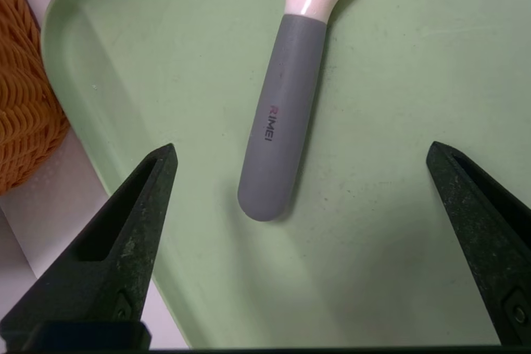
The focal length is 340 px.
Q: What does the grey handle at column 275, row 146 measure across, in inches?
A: 0.8 in
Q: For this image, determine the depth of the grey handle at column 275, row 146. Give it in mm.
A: 132 mm
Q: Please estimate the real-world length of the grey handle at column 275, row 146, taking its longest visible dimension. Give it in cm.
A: 8.2 cm
